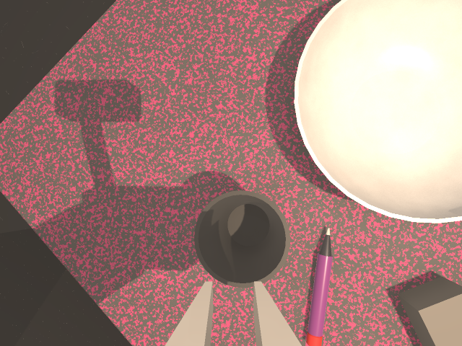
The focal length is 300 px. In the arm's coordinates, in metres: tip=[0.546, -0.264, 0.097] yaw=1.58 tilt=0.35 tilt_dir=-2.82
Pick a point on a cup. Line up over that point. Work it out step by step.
Cup: at (242, 238)
Spot straight below the gripper: (250, 241)
Offset right in the image ~ -0.008 m
Offset up in the image ~ 0.002 m
Image right, in the arm's axes = (cos(yaw), sin(yaw)) = (cos(1.58), sin(1.58)) = (-0.009, 1.000)
Image up, in the arm's axes = (-sin(yaw), cos(yaw)) = (-1.000, -0.009)
Move = offset right * image right + offset up * image up = -0.008 * (-0.009, 1.000) + 0.002 * (-1.000, -0.009) = (-0.002, -0.008) m
Goal = tip + move = (0.546, -0.264) + (-0.002, -0.008) = (0.544, -0.272) m
Length of the move = sqrt((-0.002)**2 + (-0.008)**2) = 0.008 m
Lined up to begin with (within 0.02 m)? 0.008 < 0.02, so yes
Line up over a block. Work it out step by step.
Block: at (435, 311)
Spot straight below the gripper: (250, 241)
Offset right in the image ~ 0.146 m
Offset up in the image ~ -0.045 m
Image right, in the arm's axes = (cos(yaw), sin(yaw)) = (cos(1.58), sin(1.58)) = (-0.009, 1.000)
Image up, in the arm's axes = (-sin(yaw), cos(yaw)) = (-1.000, -0.009)
Move = offset right * image right + offset up * image up = 0.146 * (-0.009, 1.000) + (-0.045) * (-1.000, -0.009) = (0.044, 0.146) m
Goal = tip + move = (0.546, -0.264) + (0.044, 0.146) = (0.590, -0.118) m
Length of the move = sqrt(0.044**2 + 0.146**2) = 0.152 m
Lined up to begin with (within 0.02 m)? 0.152 >= 0.02, so no
